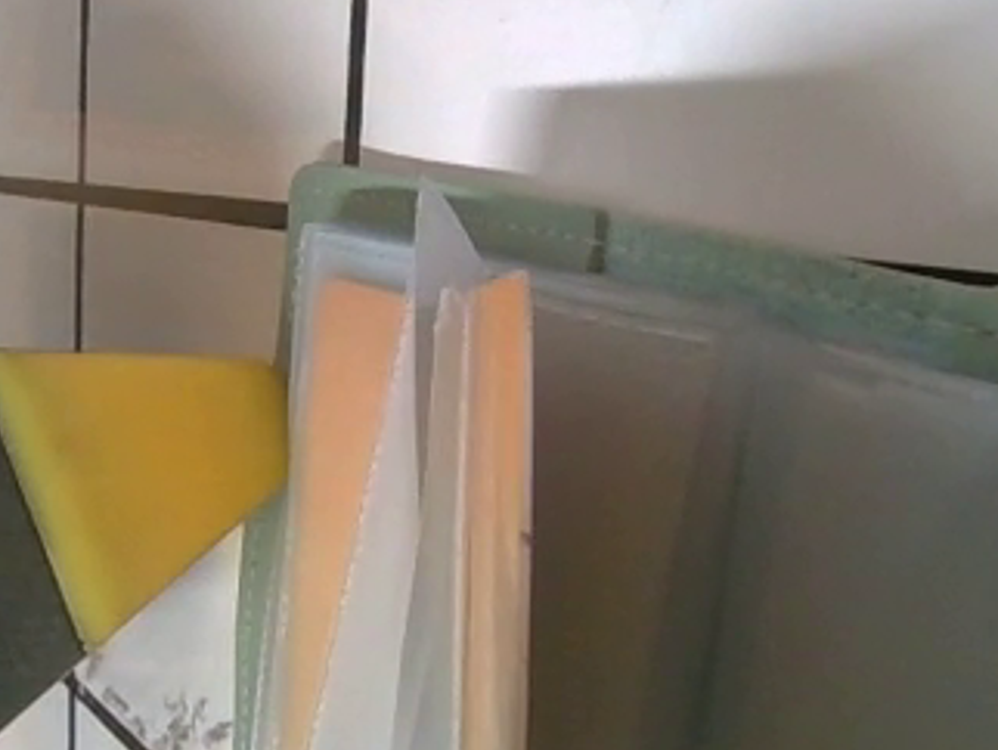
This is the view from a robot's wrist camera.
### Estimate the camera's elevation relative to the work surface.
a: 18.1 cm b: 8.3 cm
b: 8.3 cm

